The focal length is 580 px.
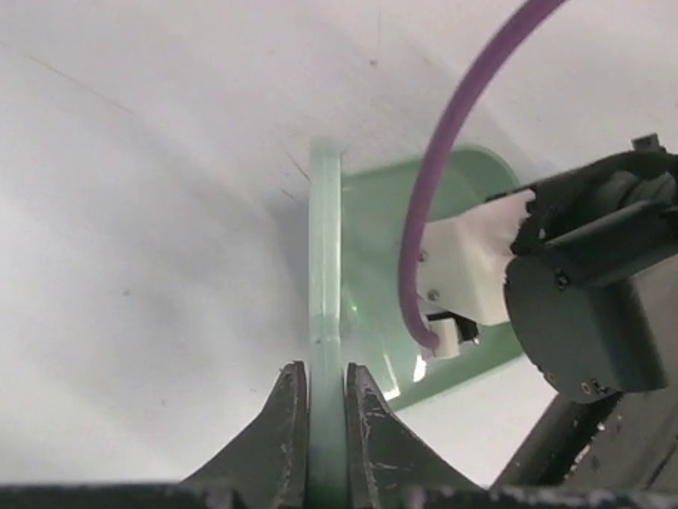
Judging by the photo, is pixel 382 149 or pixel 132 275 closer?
pixel 132 275

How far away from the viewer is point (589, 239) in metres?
0.185

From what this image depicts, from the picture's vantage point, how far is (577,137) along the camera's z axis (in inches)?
16.58

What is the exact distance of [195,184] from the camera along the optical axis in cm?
36.6

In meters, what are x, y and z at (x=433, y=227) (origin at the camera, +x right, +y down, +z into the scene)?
(0.044, -0.012, 0.273)

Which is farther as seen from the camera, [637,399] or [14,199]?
[637,399]

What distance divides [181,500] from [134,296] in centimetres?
34.3

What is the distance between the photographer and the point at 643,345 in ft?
0.547

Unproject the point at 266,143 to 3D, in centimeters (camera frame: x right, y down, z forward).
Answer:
(-4.6, -7.0, 37.6)

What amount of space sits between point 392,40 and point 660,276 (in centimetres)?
27.9

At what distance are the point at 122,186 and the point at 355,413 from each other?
29.7 cm

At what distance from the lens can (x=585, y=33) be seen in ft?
1.396

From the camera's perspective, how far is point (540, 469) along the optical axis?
0.407m

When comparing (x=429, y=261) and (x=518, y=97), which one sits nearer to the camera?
(x=429, y=261)

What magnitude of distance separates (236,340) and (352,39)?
0.210 m

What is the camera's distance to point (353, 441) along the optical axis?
0.091 m

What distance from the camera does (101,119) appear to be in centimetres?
35.7

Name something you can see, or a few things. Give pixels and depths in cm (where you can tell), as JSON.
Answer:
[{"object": "brush", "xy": [327, 266]}, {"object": "dustpan", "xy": [379, 279], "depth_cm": 38.3}, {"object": "purple cable", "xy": [453, 132]}]
